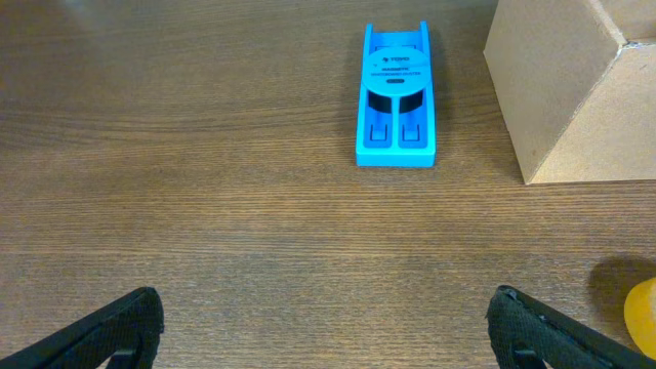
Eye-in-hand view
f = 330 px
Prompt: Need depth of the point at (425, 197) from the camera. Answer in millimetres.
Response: 220 millimetres

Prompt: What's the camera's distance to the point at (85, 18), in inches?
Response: 16.4 inches

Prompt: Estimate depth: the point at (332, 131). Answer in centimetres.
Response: 26.1 centimetres

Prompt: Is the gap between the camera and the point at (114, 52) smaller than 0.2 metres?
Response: No

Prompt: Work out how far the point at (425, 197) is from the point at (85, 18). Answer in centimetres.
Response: 47.3 centimetres

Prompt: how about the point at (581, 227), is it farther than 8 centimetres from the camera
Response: Yes

